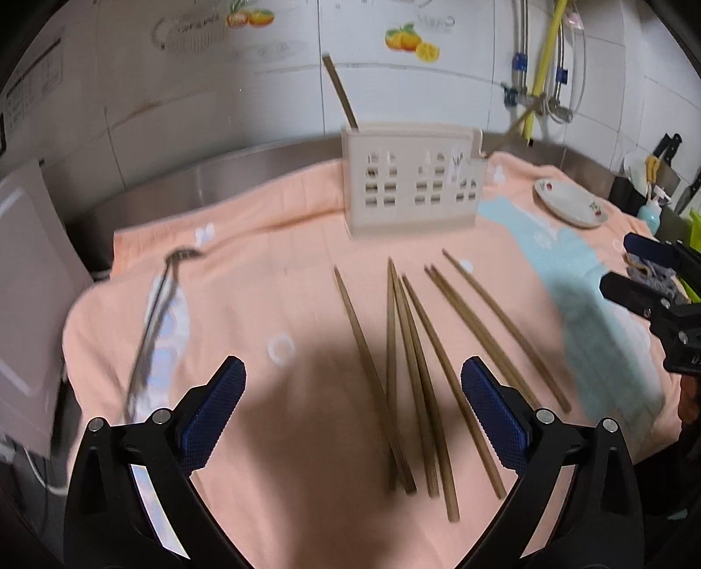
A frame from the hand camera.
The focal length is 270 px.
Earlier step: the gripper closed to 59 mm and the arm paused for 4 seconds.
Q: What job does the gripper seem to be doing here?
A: Putting chopsticks into a basket
Q: Tell which is farther away: the peach towel at (271, 272) or point (311, 428). Tell me briefly.
A: The peach towel at (271, 272) lies farther out.
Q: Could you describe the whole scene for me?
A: A gripper is held over a peach cloth where several brown chopsticks lie spread out. Behind them is a pale slotted basket with a couple of sticks standing in it, and a ladle-like utensil lies to the left. The tiled wall at the back has fruit pictures on it, and a plate and some knives are off to the right.
Q: Compare point (502, 483) with point (266, 181): which one is closer to the camera? Tell me briefly.
A: That's point (502, 483).
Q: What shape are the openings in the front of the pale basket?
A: Small and rectangular
Q: Taking depth into account, what's the distance between the cream utensil holder at (411, 184) and point (311, 428)? Measure in cm. A rough figure will do. Tell me briefly.
A: The distance is about 27 cm.
Q: Point (187, 471) and the cream utensil holder at (411, 184): which of them is farther from the lens? Tell me briefly.
A: The cream utensil holder at (411, 184), it's more distant.
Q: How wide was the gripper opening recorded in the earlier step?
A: The gripper opening was recorded as 59 mm.
